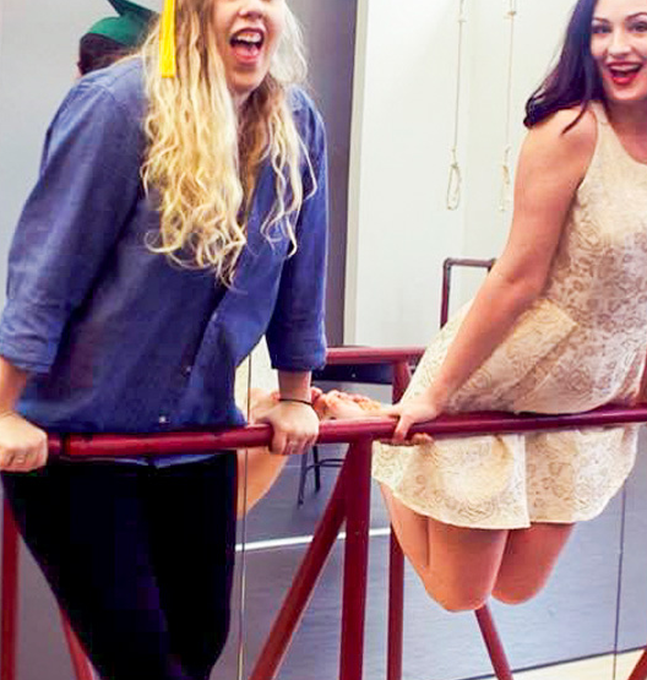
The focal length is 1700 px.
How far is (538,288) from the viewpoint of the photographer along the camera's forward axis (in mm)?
2812

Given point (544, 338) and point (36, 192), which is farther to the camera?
point (544, 338)

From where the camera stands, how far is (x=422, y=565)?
10.4ft

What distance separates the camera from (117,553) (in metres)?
2.11

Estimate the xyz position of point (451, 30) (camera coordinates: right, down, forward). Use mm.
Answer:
(316, -766, 4252)

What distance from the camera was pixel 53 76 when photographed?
3365 mm

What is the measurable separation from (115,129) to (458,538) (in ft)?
4.21

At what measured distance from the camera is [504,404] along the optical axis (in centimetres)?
293

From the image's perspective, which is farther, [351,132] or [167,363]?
[351,132]

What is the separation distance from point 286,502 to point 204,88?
2.72 m

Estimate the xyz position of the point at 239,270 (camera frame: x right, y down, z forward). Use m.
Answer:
(-0.11, -0.09, 2.14)

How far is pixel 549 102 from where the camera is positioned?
2.81m

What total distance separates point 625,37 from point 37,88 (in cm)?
117

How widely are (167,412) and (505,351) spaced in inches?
33.5

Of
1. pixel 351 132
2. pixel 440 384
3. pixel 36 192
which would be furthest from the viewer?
pixel 351 132

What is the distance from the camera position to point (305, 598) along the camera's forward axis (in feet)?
9.01

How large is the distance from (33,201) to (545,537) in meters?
1.39

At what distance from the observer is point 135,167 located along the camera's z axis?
2039 millimetres

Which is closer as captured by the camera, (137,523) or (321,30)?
(137,523)

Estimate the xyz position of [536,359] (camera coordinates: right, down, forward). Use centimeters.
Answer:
(36, 3, 286)

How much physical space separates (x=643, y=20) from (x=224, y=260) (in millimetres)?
1095

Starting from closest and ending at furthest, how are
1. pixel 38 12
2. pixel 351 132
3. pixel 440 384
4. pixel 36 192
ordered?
pixel 36 192 → pixel 440 384 → pixel 38 12 → pixel 351 132

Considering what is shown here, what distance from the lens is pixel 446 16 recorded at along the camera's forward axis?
4.24 metres
